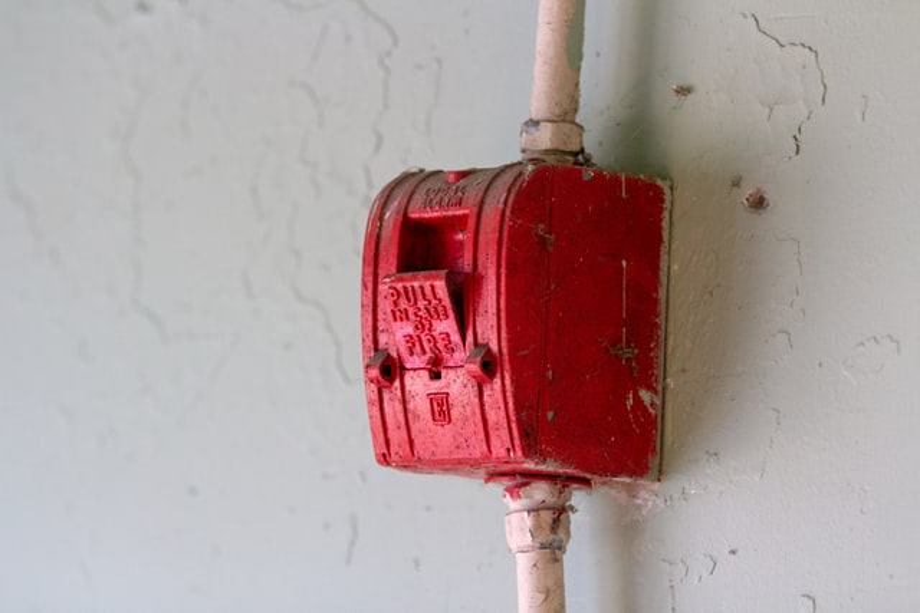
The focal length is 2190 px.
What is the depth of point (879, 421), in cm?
91.0
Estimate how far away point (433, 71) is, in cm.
107.2
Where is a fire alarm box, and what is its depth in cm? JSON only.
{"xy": [516, 322], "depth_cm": 89.4}
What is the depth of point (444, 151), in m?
1.06
